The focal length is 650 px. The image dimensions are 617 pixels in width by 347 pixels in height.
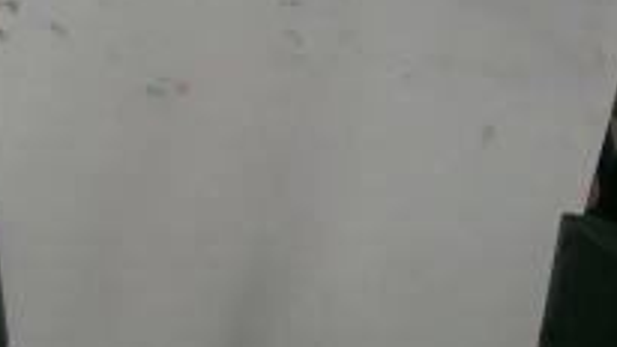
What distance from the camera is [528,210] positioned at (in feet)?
0.821

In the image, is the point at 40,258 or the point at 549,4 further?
the point at 549,4

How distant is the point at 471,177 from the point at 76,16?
16.0cm

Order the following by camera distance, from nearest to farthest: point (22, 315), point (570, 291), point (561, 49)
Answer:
point (570, 291), point (22, 315), point (561, 49)

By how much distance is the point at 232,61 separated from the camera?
0.244 metres

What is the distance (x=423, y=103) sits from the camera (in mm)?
249

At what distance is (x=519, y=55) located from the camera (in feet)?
0.832

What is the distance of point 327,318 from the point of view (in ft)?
0.792

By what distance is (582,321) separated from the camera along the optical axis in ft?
0.311

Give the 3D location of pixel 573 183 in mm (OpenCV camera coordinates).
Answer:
(94, 4, 252)

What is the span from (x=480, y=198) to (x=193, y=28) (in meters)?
0.123

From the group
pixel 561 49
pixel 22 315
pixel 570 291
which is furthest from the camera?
pixel 561 49

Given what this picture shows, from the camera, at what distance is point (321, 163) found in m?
0.245

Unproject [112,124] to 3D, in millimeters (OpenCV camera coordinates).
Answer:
(-74, -19, 239)

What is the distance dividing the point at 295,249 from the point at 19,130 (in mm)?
114

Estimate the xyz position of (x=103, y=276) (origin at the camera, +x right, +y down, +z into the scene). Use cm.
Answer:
(-7.7, 3.9, 23.5)

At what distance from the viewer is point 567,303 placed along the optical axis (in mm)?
98

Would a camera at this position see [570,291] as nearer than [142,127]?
Yes

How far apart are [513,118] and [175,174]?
0.126 metres

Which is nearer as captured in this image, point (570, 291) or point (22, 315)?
point (570, 291)

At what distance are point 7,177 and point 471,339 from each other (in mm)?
183

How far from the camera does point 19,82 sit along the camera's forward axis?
0.237m

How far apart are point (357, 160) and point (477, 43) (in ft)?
0.201
